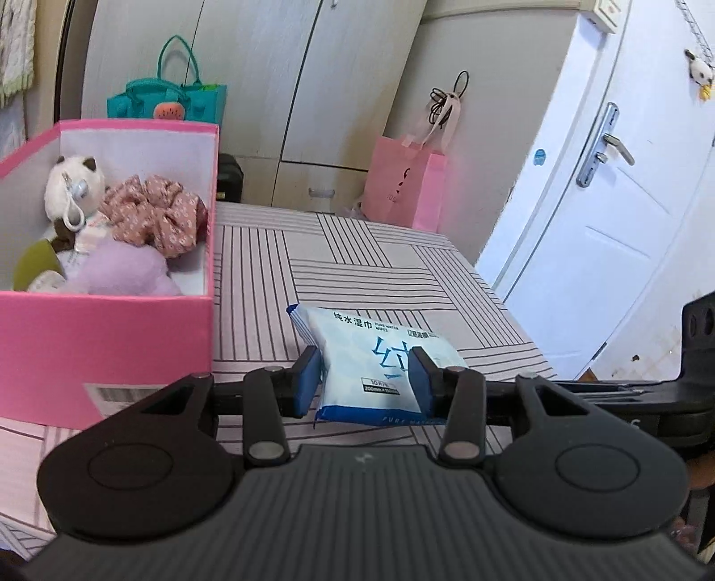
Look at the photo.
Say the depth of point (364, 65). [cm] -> 94.0
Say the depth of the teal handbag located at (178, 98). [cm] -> 63.7
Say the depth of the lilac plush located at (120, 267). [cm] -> 20.5
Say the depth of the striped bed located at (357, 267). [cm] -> 37.7
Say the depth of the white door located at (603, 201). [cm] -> 67.2
